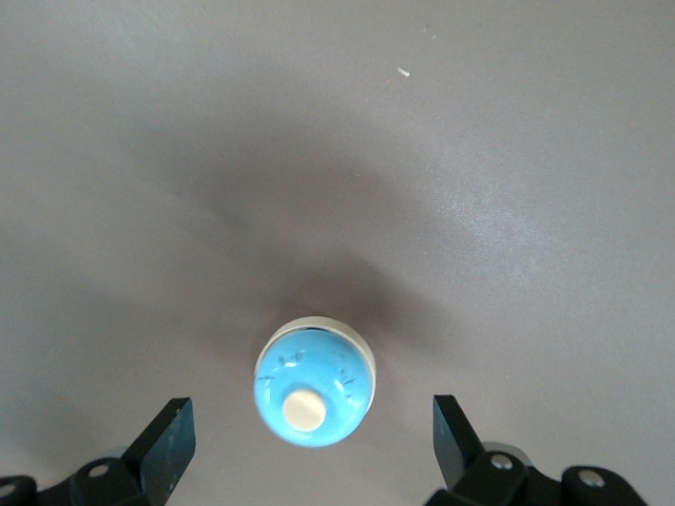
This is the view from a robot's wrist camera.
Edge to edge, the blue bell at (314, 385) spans 6.1 cm.
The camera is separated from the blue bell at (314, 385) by 18.5 cm.
